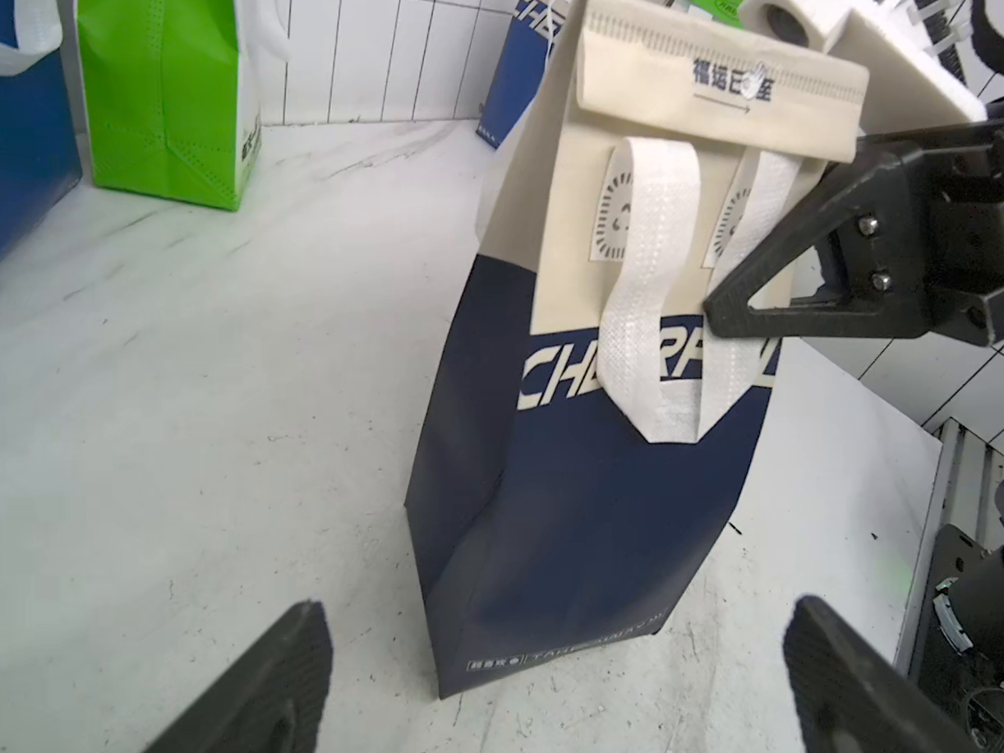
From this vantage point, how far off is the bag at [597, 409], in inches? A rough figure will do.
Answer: 7
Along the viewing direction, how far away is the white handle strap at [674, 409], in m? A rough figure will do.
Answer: 0.20
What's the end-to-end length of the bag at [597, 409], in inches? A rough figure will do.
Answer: 10
